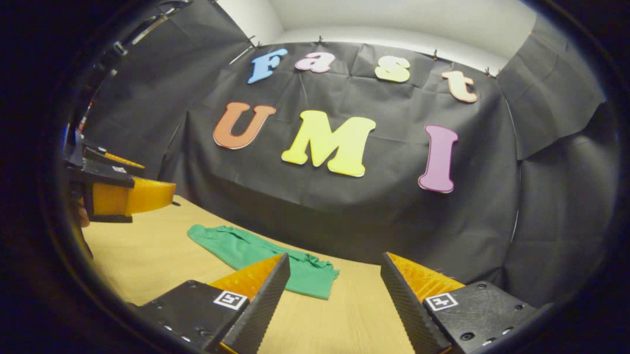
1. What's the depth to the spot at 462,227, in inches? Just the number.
21.0
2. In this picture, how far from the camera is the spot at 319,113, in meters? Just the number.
0.807
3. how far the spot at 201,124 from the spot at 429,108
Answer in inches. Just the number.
45.4
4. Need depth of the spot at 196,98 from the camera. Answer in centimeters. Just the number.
83.5
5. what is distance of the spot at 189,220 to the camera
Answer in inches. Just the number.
20.7
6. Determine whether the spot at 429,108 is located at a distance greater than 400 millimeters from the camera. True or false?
true
